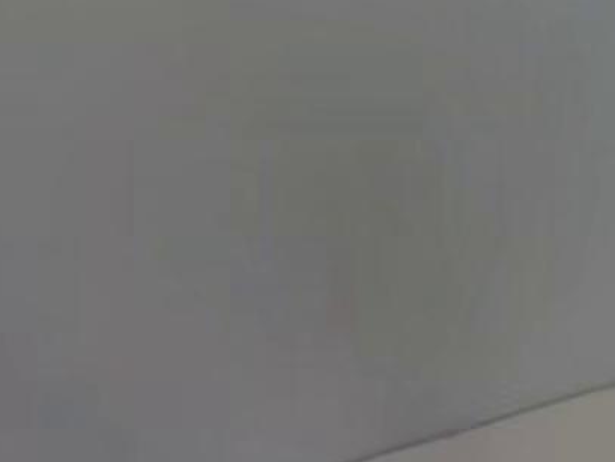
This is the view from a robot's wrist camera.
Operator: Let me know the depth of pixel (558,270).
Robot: 42.5cm
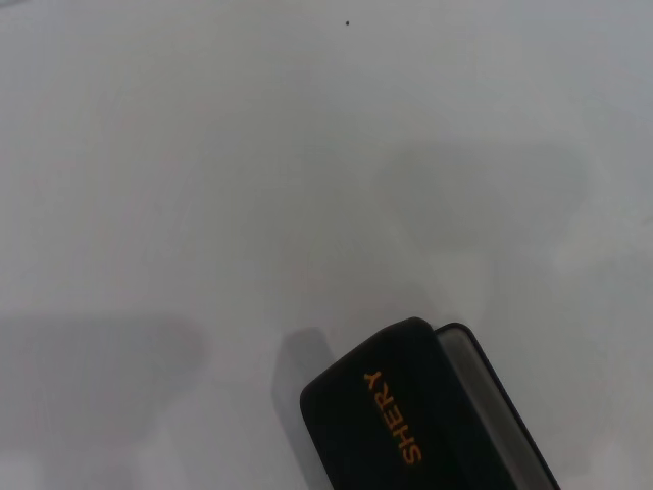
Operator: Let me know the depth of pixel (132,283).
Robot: 26.8cm
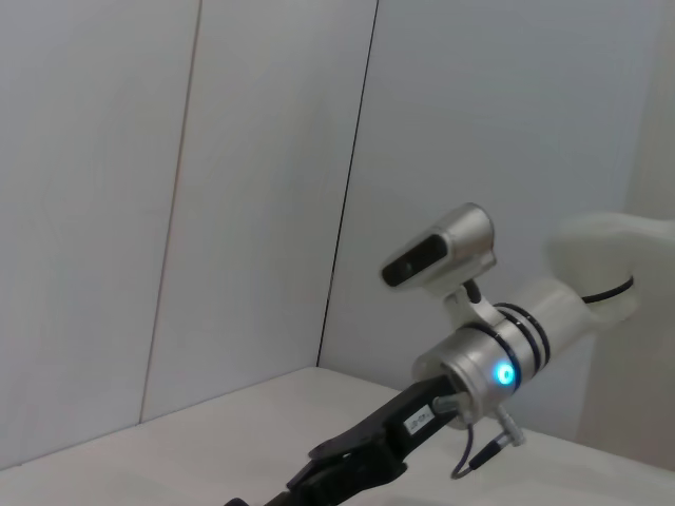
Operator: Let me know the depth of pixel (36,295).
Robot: 50.9cm
